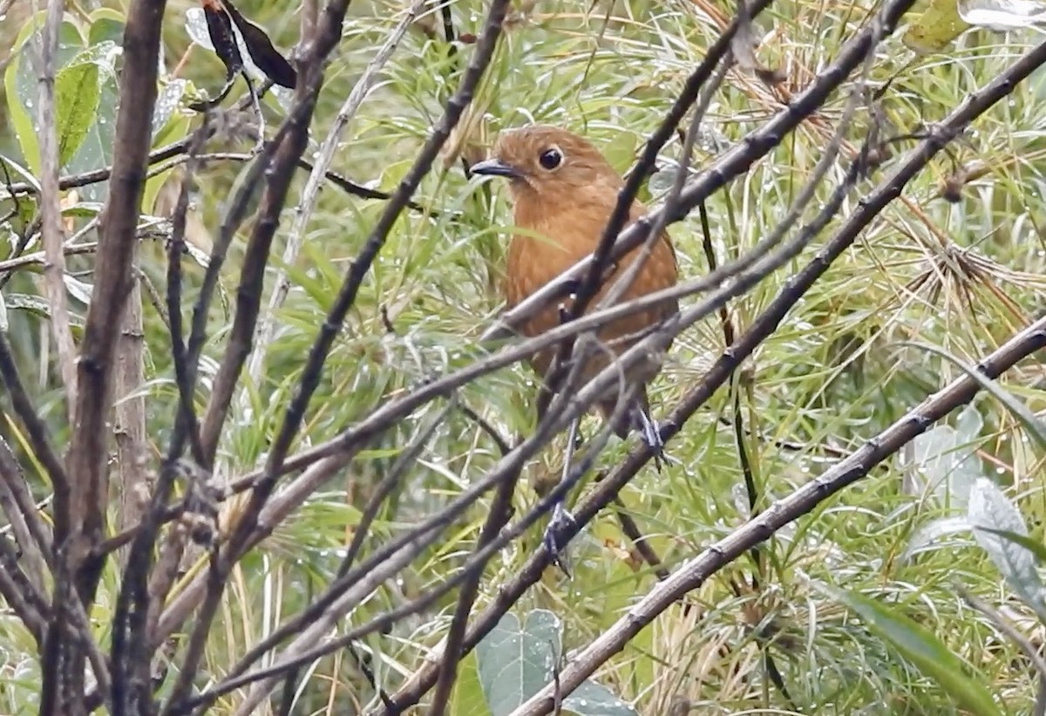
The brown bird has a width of eight centimetres.
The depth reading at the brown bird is one hundred sixteen centimetres.
